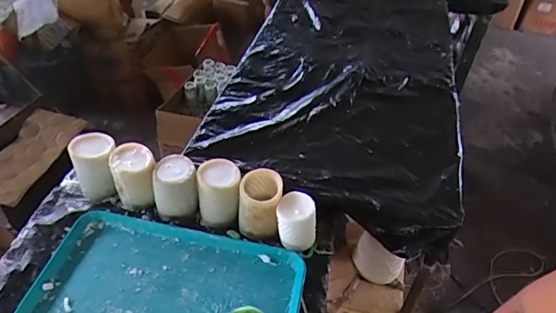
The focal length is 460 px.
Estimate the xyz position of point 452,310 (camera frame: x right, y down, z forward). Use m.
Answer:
(0.591, 0.521, 1.547)

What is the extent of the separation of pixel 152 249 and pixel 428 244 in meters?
0.55

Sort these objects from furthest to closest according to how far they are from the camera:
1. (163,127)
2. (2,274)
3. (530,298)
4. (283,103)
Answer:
(163,127) → (283,103) → (2,274) → (530,298)

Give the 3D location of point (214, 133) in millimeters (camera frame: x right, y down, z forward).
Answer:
(-143, -52, 1022)

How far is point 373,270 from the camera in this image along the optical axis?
1.21 metres

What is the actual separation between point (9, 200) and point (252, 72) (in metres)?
0.81

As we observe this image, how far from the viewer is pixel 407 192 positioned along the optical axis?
3.110 ft

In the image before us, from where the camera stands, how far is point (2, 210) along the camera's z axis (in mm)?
1627

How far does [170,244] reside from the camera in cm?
84.0

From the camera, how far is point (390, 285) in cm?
118.4

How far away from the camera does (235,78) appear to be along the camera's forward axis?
46.39 inches

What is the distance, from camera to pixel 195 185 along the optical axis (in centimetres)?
84.8

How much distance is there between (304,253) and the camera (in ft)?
2.84

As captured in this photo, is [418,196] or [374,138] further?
[374,138]

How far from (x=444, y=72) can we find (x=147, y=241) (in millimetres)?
1017

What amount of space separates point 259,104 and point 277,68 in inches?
6.56

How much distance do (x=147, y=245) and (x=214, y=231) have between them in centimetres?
12.8

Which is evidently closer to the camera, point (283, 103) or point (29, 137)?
point (283, 103)

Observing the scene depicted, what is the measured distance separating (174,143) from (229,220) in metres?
0.88

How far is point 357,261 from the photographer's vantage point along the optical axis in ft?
4.00

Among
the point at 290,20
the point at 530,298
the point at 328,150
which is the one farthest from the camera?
the point at 290,20

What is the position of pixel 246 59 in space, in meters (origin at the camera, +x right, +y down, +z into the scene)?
(-0.085, -0.260, 1.230)

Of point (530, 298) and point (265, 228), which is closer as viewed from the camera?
point (530, 298)
